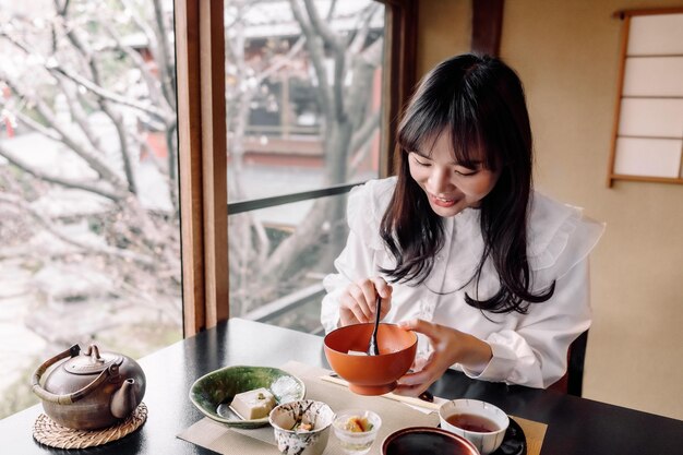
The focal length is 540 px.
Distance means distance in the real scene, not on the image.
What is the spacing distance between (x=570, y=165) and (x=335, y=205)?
1.45m

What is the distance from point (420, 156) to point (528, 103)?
1.96 m

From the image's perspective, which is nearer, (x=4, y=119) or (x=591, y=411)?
(x=591, y=411)

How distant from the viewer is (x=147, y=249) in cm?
237

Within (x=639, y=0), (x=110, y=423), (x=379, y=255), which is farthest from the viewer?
(x=639, y=0)

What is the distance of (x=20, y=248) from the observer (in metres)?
1.90

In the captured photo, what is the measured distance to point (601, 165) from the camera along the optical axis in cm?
281

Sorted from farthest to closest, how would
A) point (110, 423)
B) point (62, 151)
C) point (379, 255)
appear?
1. point (62, 151)
2. point (379, 255)
3. point (110, 423)

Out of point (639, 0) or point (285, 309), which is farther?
point (285, 309)

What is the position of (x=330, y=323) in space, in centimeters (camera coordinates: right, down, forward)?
(-3, 27, 154)

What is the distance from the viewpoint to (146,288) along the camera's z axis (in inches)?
96.7

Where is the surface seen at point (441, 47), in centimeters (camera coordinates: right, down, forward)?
(59, -106, 317)

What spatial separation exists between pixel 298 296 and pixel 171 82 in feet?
5.76

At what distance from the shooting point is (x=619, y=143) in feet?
8.96

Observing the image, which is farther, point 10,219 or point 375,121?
point 375,121

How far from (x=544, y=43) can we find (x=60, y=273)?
103 inches

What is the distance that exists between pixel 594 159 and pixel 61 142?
8.26 feet

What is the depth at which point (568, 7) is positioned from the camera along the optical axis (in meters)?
2.78

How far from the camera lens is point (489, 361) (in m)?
1.27

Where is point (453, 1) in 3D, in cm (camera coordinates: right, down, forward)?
(64, -129, 307)

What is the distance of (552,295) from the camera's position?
1.46 metres

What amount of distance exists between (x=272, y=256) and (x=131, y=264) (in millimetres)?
1144

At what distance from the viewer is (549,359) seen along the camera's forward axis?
4.53 feet
